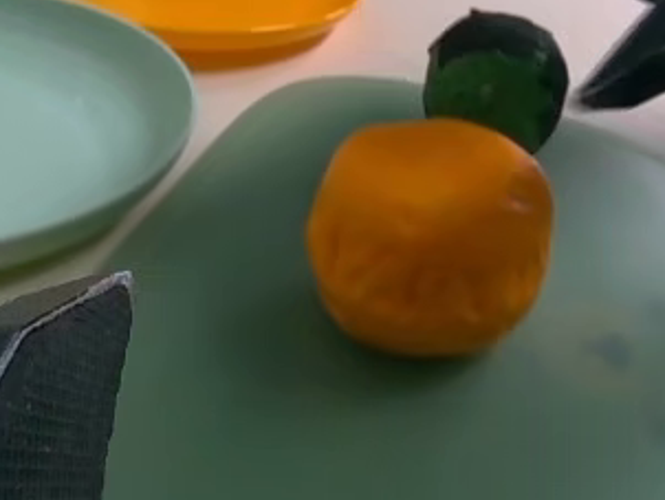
Can the hand, opened 100 mm, get around the orange-yellow fruit @ [432, 208]? Write 1 for yes and 0 for no. 1
